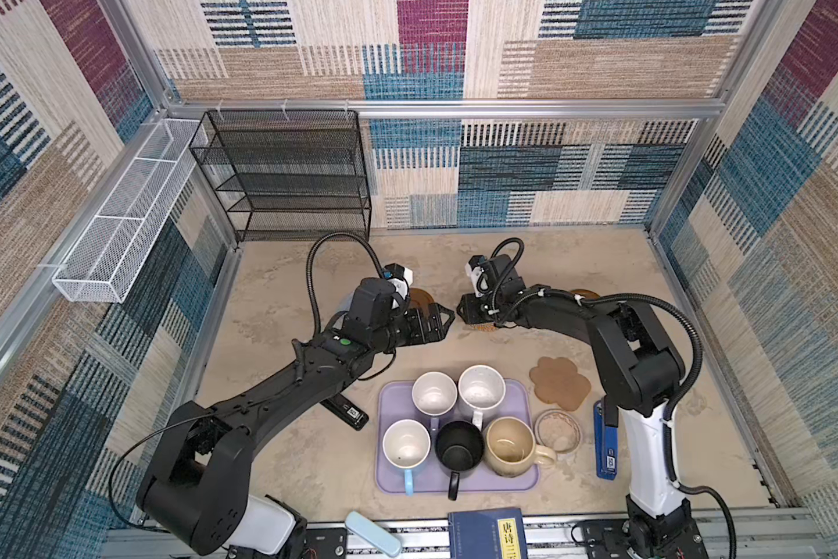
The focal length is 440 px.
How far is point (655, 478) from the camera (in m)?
0.62
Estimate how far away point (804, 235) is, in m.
0.77
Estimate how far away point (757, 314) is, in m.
0.89
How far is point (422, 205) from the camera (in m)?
1.20
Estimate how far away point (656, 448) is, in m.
0.60
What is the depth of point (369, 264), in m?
0.75
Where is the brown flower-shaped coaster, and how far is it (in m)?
(557, 381), 0.934 m
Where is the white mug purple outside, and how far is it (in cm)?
(434, 394), 90.0 cm
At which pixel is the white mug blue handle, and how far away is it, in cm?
(406, 443), 84.9 cm
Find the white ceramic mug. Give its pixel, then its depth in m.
(482, 389), 0.911 m
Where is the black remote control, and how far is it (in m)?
(351, 415), 0.863 m
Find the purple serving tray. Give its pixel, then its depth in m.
(396, 400), 0.913 m
